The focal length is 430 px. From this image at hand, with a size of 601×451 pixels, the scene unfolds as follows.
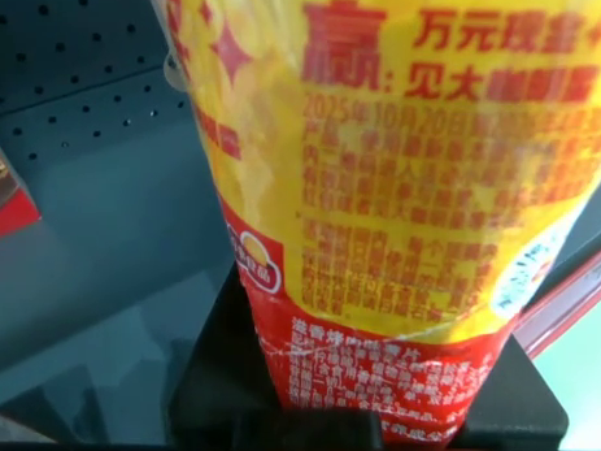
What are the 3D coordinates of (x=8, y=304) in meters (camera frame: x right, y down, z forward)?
(-0.173, 0.047, 0.258)

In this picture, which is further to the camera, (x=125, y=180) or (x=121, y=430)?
(x=125, y=180)

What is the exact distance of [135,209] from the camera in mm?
312

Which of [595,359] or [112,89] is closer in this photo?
[112,89]

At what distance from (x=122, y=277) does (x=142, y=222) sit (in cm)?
4.5

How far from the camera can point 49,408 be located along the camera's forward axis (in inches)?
8.80

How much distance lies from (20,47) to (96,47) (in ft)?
0.144

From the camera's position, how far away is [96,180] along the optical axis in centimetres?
32.5

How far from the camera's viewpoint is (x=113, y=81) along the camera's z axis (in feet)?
1.012

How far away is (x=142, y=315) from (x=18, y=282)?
0.080 m

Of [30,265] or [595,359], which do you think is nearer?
[30,265]

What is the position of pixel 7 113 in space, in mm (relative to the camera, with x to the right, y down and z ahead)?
(-187, -71, 278)

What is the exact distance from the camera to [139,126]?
34.1cm

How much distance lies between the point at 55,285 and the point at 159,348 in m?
0.080

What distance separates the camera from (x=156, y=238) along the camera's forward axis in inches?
11.73

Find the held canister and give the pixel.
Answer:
(399,186)

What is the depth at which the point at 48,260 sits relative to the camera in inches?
10.96

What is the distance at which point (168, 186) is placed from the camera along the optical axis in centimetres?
32.8
